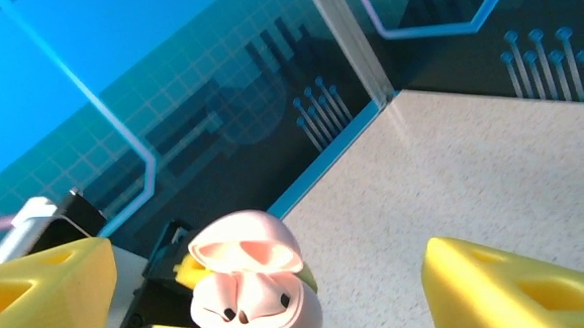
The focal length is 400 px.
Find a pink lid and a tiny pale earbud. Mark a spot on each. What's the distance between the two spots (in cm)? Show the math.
Pink lid: pixel (251, 240), depth: about 13.8 cm
Tiny pale earbud: pixel (264, 298), depth: about 13.0 cm
Offset in the image plane: about 1.7 cm
Depth offset = 13.8 - 13.0 = 0.8 cm
Straight-line distance = sqrt(offset in the image plane^2 + depth offset^2) = sqrt(1.7^2 + 0.8^2) = 1.9 cm
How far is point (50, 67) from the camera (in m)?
0.645
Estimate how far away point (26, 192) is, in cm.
64.7
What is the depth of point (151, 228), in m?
0.748
